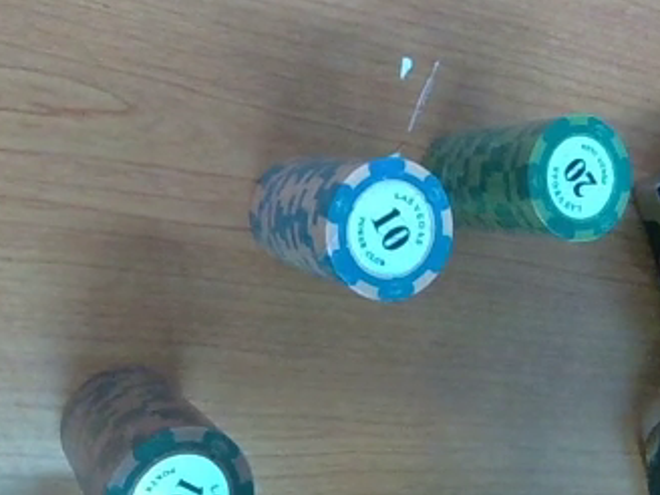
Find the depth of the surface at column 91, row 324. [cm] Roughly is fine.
25 cm, roughly.

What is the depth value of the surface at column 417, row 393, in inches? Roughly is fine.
About 12 in from the camera.

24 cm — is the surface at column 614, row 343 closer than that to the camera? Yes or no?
No

